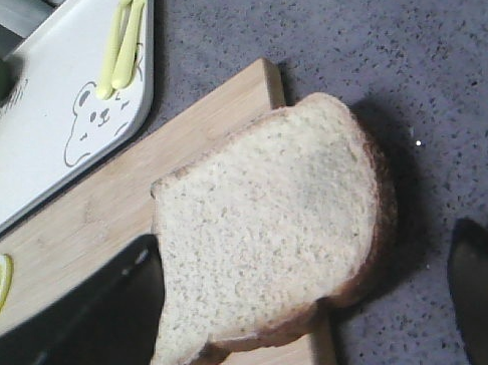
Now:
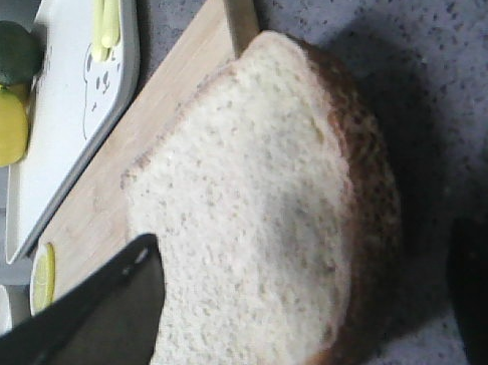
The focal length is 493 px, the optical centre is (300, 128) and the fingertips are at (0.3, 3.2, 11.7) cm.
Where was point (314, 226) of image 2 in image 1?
[346, 209]
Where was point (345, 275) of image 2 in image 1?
[368, 235]
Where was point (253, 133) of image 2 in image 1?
[299, 154]
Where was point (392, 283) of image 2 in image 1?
[391, 246]
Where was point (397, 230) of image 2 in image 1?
[396, 217]
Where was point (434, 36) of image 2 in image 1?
[420, 115]
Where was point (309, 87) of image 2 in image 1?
[350, 128]
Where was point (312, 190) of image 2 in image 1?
[346, 188]
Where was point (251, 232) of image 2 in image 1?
[292, 216]
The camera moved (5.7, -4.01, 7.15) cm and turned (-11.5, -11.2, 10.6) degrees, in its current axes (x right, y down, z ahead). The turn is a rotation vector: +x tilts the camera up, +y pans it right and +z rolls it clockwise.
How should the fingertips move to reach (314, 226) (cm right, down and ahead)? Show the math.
In image 1: (346, 209)
Lens distortion: small
With the camera's turn undone = (346, 209) rotated by (11.5, 11.2, -10.6) degrees = (451, 92)
Shift in x = 451 - 314 = 137 px
Pixels from centre = 451 - 300 = 151 px
Depth = (focal length * move right - pixels from centre * move ahead) / shift = (493 * 5.7 - 151 * 7.15) / 137 = (2810.1 - 1079.65) / 137 = 1730.45 / 137 = 12.6 cm
Right of the camera = (x - centre x) * depth / focal length = (314 - 300) * 12.6 / 493 = 0.4 cm
Down from the camera = (y - centre y) * depth / focal length = (226 - 128) * 12.6 / 493 = 2.5 cm
Offset = (right, down, depth) - fingertips = (0.4, 2.5, 12.6) - (0.3, 3.2, 11.7) = (0.1, -0.7, 0.9) cm
Is that point where the fingertips would close? maybe
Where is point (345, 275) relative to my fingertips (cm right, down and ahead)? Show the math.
In image 1: (368, 235)
Lens distortion: small
With the camera's turn undone = (368, 235) rotated by (11.5, 11.2, -10.6) degrees = (478, 114)
Shift in y = 114 - 275 = -161 px
Pixels from centre = 114 - 128 = -14 px
Depth = (focal length * move down - pixels from centre * move ahead) / shift = (493 * (-4.01) - (-14) * 7.15) / (-161) = (-1976.93 - (-100.1)) / (-161) = -1876.83 / (-161) = 11.7 cm
Right of the camera = (x - centre x) * depth / focal length = (345 - 300) * 11.7 / 493 = 1.1 cm
Down from the camera = (y - centre y) * depth / focal length = (275 - 128) * 11.7 / 493 = 3.5 cm
Offset = (right, down, depth) - fingertips = (1.1, 3.5, 11.7) - (0.3, 3.2, 11.7) = (0.8, 0.3, 0.0) cm
Is that point where the fingertips would close? yes
